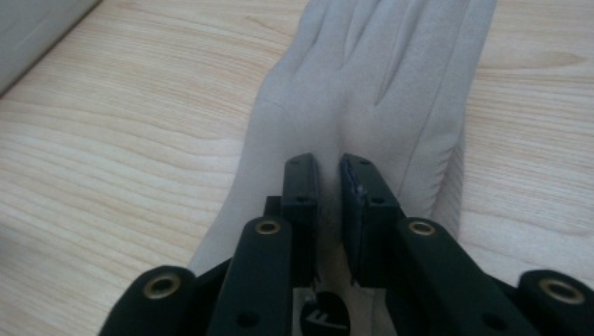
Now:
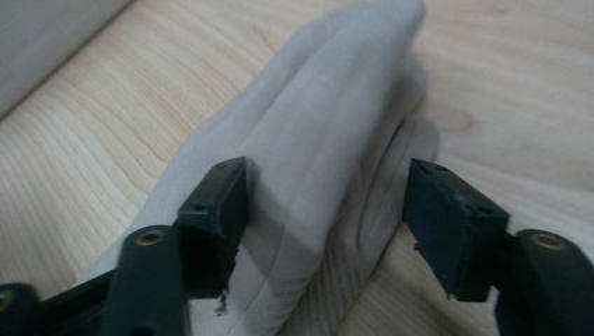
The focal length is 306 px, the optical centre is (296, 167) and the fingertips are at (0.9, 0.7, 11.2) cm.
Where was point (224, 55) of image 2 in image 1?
[227, 43]
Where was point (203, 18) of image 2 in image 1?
[185, 19]
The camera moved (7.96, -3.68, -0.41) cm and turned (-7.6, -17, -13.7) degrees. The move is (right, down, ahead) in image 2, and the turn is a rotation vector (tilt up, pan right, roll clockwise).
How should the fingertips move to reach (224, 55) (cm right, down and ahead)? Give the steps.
In image 1: (227, 43)
Lens distortion: small
Corrected for the turn = (227, 43) rotated by (7.6, 17, 13.7) degrees = (355, -9)
Disparity in x = 355 - 224 = 131 px
Pixels from centre = 355 - 296 = 59 px
Depth = (focal length · move right - pixels from centre · move ahead) / disparity = (306 · 7.96 - 59 · (-0.41)) / 131 = (2435.76 - (-24.19)) / 131 = 2459.95 / 131 = 18.8 cm
Right of the camera = (x - centre x) · depth / focal length = (224 - 296) · 18.8 / 306 = -4.4 cm
Down from the camera = (y - centre y) · depth / focal length = (55 - 167) · 18.8 / 306 = -6.9 cm
From the fingertips = (right, down, depth) - fingertips = (-4.4, -6.9, 18.8) - (0.9, 0.7, 11.2) = (-5.3, -7.6, 7.6) cm
If I closed now, would that point be between the fingertips? no
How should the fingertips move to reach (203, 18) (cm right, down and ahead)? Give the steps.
In image 1: (185, 19)
Lens distortion: small
Corrected for the turn = (185, 19) rotated by (7.6, 17, 13.7) degrees = (318, -39)
Disparity in x = 318 - 203 = 115 px
Pixels from centre = 318 - 296 = 22 px
Depth = (focal length · move right - pixels from centre · move ahead) / disparity = (306 · 7.96 - 22 · (-0.41)) / 115 = (2435.76 - (-9.02)) / 115 = 2444.78 / 115 = 21.3 cm
Right of the camera = (x - centre x) · depth / focal length = (203 - 296) · 21.3 / 306 = -6.5 cm
Down from the camera = (y - centre y) · depth / focal length = (18 - 167) · 21.3 / 306 = -10.4 cm
From the fingertips = (right, down, depth) - fingertips = (-6.5, -10.4, 21.3) - (0.9, 0.7, 11.2) = (-7.4, -11.1, 10.1) cm
If I closed now, would that point be between the fingertips? no
